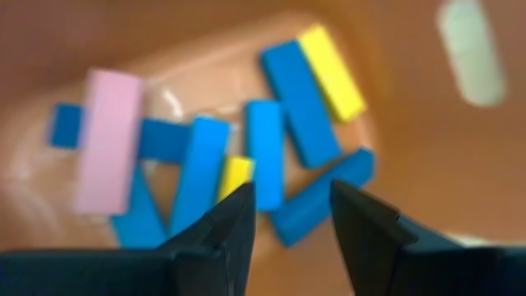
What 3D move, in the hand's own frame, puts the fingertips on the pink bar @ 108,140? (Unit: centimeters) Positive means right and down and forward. -9.3, -1.3, 3.5
